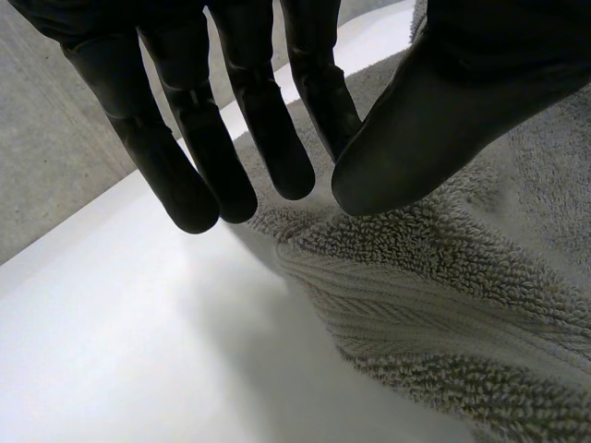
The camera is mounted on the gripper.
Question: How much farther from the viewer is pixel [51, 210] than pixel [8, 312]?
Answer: 185 millimetres

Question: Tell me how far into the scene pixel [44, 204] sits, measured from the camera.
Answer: 568 millimetres

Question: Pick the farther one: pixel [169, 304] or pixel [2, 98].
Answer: pixel [2, 98]

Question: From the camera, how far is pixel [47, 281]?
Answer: 410 millimetres

